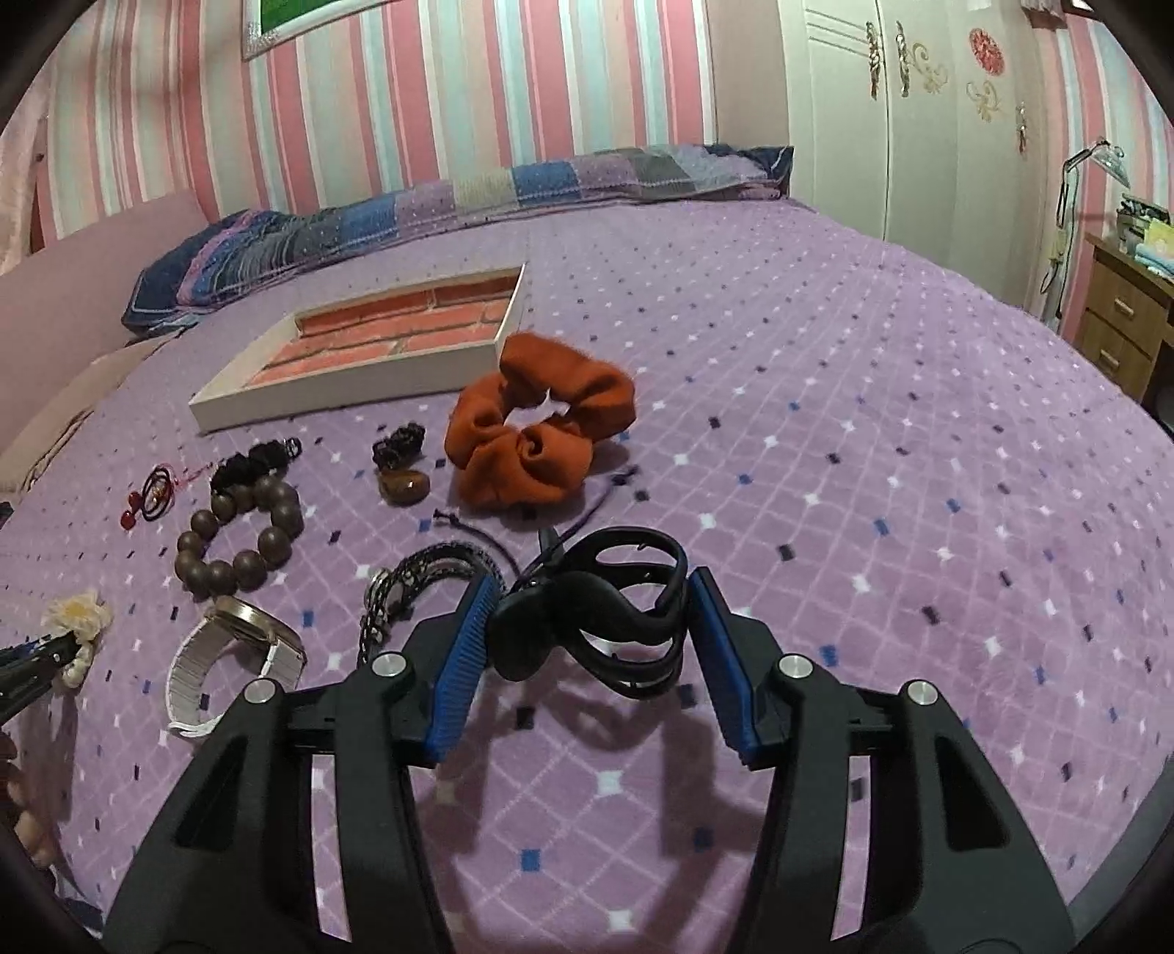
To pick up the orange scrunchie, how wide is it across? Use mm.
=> 90
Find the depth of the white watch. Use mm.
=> 131
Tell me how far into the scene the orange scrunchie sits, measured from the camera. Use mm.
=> 191
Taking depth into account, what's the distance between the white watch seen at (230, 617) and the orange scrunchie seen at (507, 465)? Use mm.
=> 137
